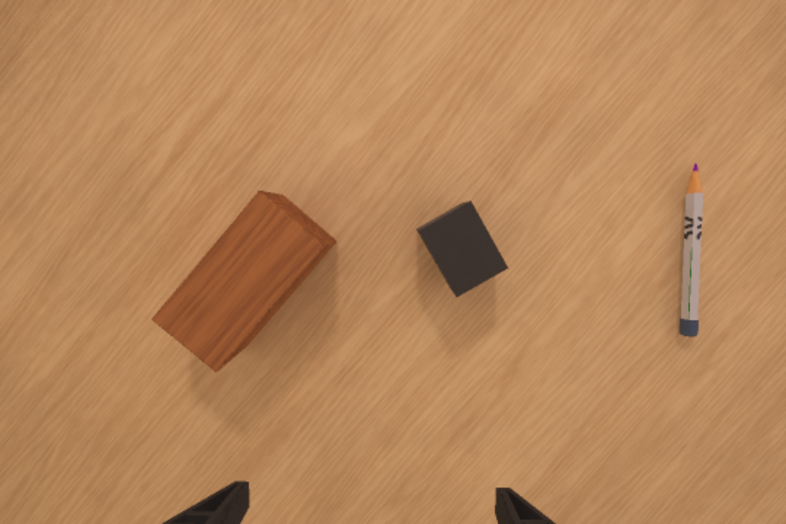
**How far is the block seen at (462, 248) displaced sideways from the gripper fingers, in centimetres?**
4.1 cm to the right to line up with the block seen at (462, 248).

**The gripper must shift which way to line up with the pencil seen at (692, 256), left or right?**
Looks like right.

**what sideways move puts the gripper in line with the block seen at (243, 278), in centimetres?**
7.5 cm to the left.

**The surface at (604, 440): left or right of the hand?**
That's right.

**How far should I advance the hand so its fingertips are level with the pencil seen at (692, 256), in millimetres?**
159 mm forward.

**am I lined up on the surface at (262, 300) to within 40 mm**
No.

